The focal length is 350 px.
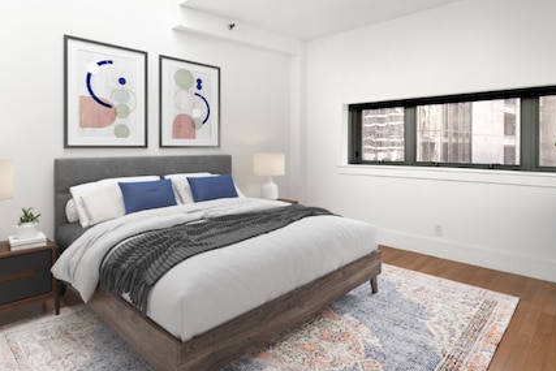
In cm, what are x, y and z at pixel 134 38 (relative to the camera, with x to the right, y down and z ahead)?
(-139, -147, 352)

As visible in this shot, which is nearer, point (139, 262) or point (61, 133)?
point (139, 262)

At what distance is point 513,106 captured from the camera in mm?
3095

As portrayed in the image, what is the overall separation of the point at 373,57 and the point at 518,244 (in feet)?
8.36

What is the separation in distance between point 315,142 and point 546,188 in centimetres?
280

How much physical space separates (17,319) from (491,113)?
4.29m

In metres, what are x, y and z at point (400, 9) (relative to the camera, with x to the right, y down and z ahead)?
(1.33, -1.91, 3.46)

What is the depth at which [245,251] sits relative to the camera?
6.56 ft

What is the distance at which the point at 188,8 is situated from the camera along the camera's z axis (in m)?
3.72

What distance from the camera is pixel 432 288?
284 centimetres

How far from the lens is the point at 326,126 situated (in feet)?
15.2

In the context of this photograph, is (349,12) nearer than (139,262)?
No

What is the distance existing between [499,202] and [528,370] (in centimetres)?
168

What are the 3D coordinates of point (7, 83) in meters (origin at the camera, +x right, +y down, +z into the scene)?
(-2.05, -0.81, 2.92)

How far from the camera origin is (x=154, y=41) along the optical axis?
3.64 meters

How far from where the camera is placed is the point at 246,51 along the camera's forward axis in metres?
4.38

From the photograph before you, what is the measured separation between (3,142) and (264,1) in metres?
2.55

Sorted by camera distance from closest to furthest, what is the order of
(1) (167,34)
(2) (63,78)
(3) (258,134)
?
(2) (63,78) → (1) (167,34) → (3) (258,134)

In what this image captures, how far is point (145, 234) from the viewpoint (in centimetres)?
236

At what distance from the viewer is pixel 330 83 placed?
4.52 metres

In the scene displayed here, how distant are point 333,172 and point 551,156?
8.04ft

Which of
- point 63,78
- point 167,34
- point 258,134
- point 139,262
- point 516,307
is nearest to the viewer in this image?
point 139,262

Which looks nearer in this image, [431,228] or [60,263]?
[60,263]
